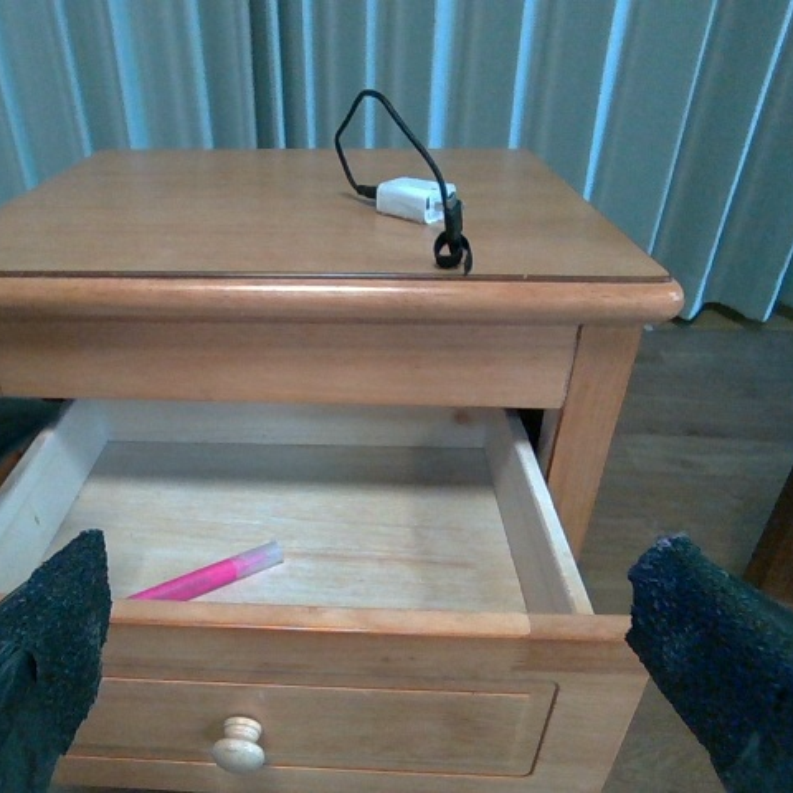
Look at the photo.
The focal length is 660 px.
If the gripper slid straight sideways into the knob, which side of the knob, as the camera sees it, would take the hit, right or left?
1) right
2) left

1) right

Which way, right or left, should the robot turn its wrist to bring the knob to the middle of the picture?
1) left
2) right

1) left

